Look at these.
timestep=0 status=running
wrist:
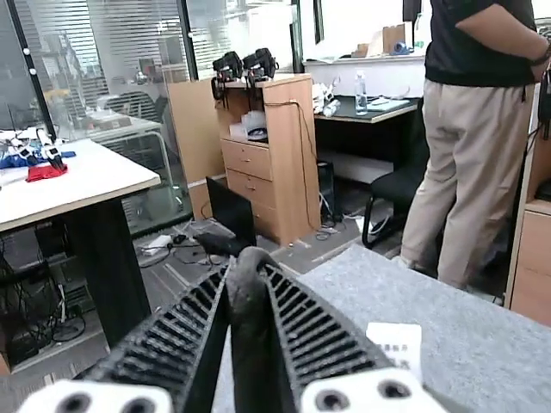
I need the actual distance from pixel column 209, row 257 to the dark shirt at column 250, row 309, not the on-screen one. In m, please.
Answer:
2.25
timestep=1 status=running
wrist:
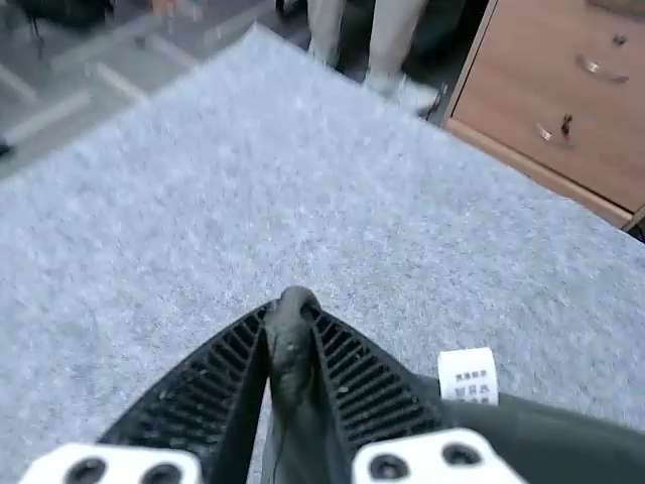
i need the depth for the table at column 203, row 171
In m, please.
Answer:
0.44
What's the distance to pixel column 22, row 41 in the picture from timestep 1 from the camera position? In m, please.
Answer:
1.60
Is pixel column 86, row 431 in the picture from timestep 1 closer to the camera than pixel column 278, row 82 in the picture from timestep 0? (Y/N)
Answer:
Y
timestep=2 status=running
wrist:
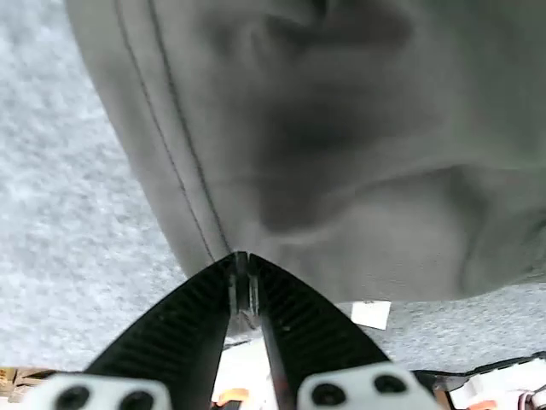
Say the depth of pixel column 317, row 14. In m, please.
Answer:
0.09
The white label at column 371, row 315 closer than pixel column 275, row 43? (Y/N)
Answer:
N
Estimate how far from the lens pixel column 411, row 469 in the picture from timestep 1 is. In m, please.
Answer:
0.07
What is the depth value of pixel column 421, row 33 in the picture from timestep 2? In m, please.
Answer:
0.10
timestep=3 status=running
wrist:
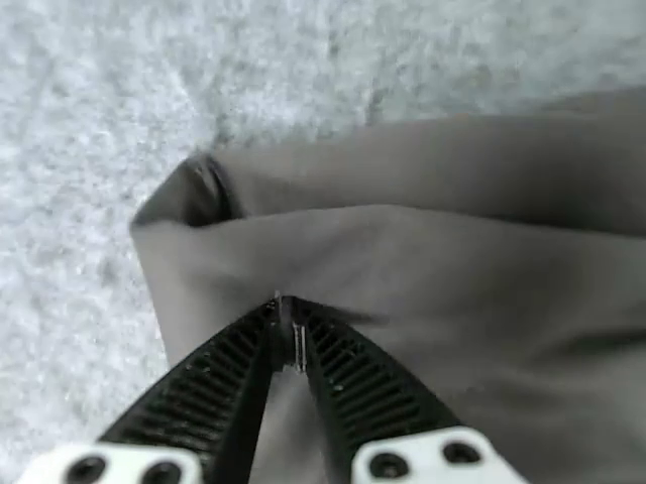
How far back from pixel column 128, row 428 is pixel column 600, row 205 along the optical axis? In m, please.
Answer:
0.04
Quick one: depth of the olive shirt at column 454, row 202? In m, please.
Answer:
0.12
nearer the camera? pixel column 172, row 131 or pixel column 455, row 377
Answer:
pixel column 172, row 131
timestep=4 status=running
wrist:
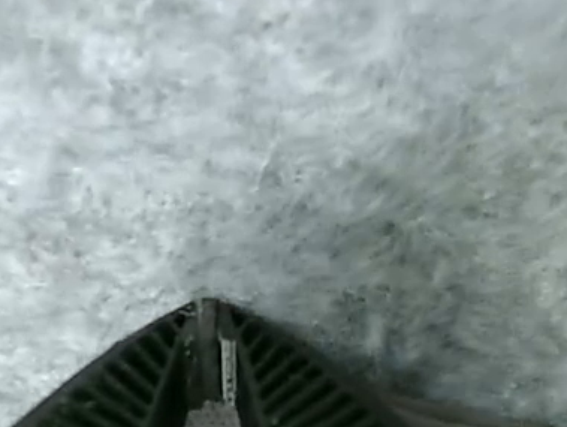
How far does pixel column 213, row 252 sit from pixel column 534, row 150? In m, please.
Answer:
0.05
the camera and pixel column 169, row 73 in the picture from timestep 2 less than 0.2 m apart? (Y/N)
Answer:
Y
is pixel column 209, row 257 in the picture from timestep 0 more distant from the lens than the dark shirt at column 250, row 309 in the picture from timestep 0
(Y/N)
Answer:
Y
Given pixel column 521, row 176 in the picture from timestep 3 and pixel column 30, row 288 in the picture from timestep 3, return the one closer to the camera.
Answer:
pixel column 521, row 176 in the picture from timestep 3
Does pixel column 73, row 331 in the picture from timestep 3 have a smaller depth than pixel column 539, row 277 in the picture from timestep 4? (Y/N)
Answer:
N
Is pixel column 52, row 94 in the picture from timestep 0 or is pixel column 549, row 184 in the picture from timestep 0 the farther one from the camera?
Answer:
pixel column 52, row 94 in the picture from timestep 0
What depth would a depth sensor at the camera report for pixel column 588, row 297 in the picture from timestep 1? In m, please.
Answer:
0.37
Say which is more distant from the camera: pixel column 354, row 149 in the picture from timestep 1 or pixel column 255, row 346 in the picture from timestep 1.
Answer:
pixel column 354, row 149 in the picture from timestep 1
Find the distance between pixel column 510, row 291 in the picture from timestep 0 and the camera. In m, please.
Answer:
1.25
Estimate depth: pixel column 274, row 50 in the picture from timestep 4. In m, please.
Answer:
0.10
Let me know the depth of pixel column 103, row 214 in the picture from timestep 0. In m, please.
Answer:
1.39
